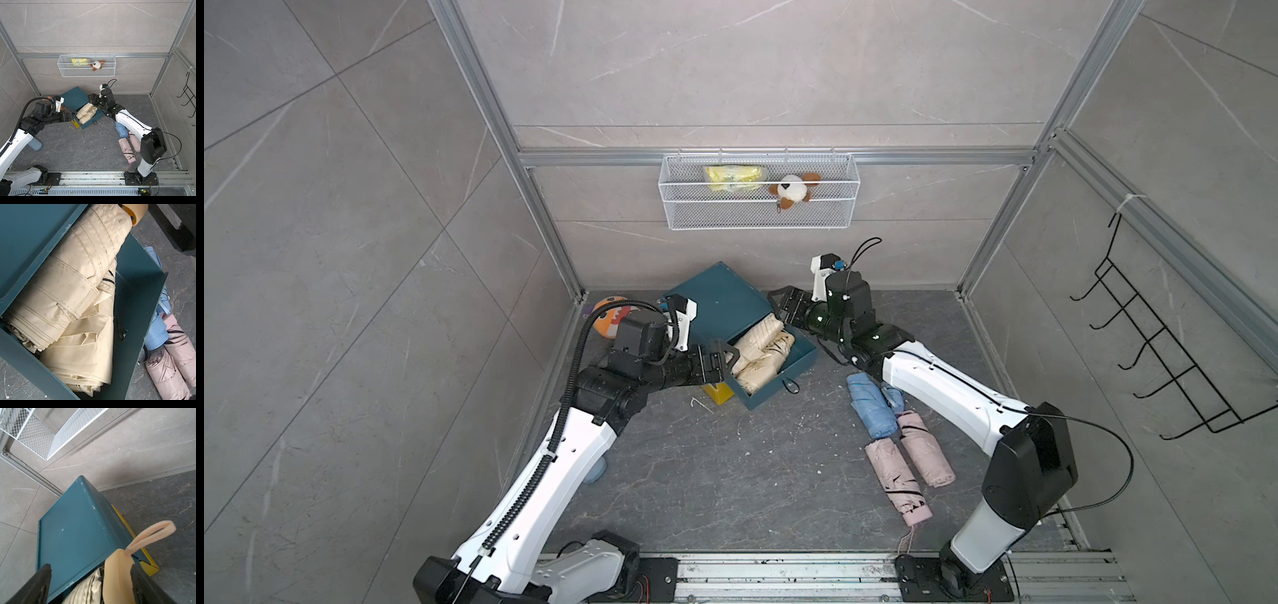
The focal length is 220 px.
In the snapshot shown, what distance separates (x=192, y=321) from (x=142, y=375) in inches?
10.18

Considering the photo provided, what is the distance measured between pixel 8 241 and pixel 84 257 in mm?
63

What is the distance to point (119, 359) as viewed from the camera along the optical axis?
0.234 metres

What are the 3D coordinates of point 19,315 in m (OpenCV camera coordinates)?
(-0.063, 0.009, 0.175)

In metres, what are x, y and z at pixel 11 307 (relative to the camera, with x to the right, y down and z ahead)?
(-0.070, 0.003, 0.176)

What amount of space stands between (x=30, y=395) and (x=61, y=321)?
8.69 inches

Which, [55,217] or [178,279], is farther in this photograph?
[178,279]

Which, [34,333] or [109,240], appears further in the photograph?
[109,240]

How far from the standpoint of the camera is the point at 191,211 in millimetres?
148

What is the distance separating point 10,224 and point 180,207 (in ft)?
0.407

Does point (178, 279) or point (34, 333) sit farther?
point (178, 279)

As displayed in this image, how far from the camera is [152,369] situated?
0.485m

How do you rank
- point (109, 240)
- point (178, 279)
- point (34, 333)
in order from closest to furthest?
point (34, 333) < point (109, 240) < point (178, 279)

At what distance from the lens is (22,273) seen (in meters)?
0.156

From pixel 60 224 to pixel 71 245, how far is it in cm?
2.1

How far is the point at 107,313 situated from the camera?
0.722 feet

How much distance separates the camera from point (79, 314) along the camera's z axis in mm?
194

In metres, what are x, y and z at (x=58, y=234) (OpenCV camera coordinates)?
(-0.033, -0.053, 0.180)

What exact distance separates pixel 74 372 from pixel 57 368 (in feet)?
0.050

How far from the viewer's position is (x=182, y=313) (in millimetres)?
642

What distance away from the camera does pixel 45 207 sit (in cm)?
18.4

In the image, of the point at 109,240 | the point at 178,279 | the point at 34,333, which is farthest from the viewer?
the point at 178,279

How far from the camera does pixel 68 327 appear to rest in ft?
0.666
